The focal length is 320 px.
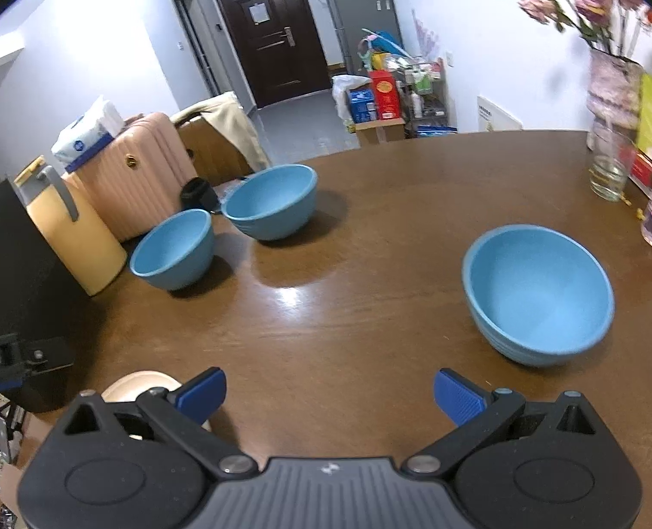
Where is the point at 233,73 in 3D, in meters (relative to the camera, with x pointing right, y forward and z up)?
(-1.262, 3.679, 2.644)

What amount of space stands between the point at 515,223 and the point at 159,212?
0.64 metres

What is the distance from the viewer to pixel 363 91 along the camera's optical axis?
1900 mm

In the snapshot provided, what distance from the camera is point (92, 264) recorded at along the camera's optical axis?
515mm

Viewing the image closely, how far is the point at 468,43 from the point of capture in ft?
3.73

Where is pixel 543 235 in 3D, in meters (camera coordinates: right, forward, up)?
(0.220, 0.270, 0.035)

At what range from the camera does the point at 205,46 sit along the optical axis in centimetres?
311.4

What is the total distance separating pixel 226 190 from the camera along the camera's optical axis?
0.66 metres

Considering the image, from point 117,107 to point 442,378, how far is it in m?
3.14

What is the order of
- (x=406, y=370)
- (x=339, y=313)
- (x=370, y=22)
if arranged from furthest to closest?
1. (x=370, y=22)
2. (x=339, y=313)
3. (x=406, y=370)

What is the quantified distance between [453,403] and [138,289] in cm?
55.6

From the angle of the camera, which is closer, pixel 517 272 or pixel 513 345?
pixel 513 345

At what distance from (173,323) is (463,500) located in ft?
1.47

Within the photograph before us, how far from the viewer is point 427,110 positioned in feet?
6.13

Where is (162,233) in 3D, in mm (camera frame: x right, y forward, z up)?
(-278, 493, 58)

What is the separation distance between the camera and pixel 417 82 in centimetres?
162.2

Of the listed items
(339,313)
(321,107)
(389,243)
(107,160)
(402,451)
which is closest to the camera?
(402,451)

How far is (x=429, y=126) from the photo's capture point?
1.86m

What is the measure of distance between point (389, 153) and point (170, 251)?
45.2cm

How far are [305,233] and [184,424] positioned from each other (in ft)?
1.38

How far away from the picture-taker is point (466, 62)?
126.5 centimetres

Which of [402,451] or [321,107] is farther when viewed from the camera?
[321,107]

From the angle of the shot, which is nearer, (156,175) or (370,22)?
(156,175)
